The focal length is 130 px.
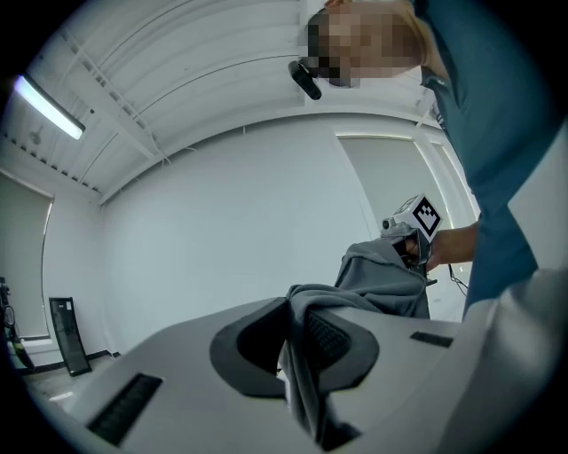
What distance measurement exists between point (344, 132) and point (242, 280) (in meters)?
1.830

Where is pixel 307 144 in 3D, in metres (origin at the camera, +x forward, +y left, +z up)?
(1.168, -0.222, 0.816)

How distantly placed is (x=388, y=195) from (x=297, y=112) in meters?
1.296

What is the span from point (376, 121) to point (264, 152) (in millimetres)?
1508

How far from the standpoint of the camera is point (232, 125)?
45.06 inches

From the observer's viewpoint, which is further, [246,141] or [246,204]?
[246,141]

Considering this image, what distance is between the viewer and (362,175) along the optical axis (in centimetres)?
121.9

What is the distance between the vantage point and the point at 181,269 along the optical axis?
3.290ft

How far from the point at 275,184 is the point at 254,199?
22.0cm

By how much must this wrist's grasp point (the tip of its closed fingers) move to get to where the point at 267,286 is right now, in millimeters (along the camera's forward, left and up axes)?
(817, 133, -374)

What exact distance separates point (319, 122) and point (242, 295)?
6.080 feet

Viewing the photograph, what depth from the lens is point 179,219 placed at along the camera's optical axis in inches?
43.75

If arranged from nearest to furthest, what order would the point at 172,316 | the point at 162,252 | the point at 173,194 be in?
1. the point at 172,316
2. the point at 162,252
3. the point at 173,194

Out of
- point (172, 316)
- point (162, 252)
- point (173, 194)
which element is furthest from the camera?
point (173, 194)

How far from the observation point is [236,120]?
1105mm

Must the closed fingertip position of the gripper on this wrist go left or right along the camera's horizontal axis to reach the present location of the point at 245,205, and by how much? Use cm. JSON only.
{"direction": "left", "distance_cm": 33.6}

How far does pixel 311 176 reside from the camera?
1086 millimetres

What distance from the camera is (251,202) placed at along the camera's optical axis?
108.2cm

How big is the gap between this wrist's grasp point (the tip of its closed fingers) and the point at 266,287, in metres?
0.911

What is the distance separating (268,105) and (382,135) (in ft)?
4.757

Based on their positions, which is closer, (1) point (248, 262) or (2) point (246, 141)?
(1) point (248, 262)

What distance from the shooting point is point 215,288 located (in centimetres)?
94.8

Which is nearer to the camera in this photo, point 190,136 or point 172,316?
point 172,316

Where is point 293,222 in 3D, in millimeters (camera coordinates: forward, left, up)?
(1018, -66, 50)

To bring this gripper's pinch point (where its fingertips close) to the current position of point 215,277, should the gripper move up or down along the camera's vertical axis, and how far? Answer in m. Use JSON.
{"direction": "down", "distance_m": 0.344}

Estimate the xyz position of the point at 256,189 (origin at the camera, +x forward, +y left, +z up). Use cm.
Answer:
(110.3, 23.7, 33.7)

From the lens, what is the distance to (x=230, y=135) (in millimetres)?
1289
